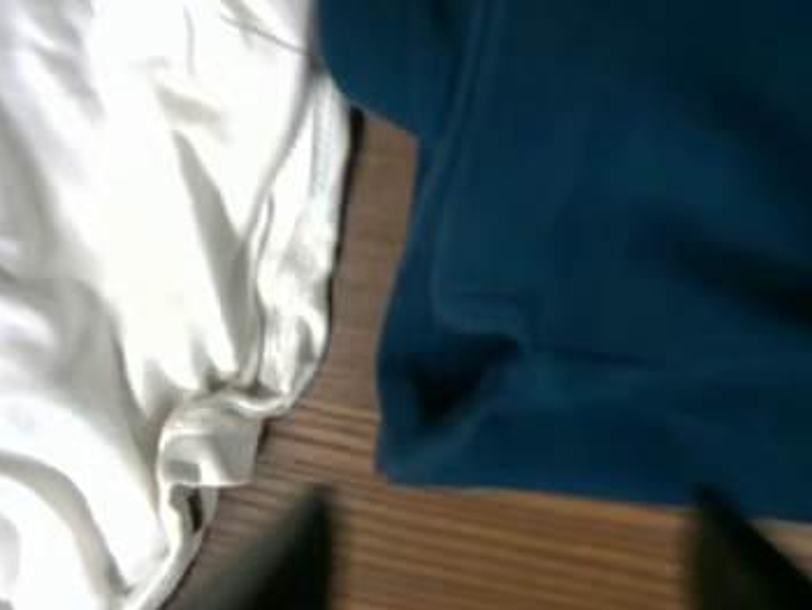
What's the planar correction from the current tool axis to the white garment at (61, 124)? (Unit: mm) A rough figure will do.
left 98 / up 26

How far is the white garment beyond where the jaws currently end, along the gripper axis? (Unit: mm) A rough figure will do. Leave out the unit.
87

